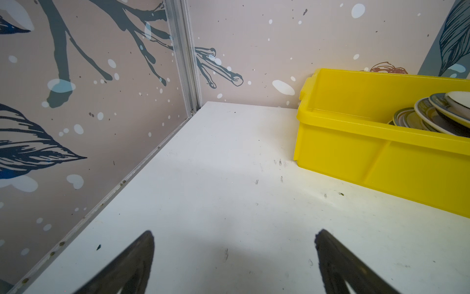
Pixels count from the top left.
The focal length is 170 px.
Question: Lateral offset, tool tip to the bin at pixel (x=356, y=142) in cm? Return JSON. Positive means right.
Answer: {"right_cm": 15.9}

Question: How far away along the pointing direction is the bin from the gripper fingertips in cm? Return JSON.
Answer: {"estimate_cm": 12.6}

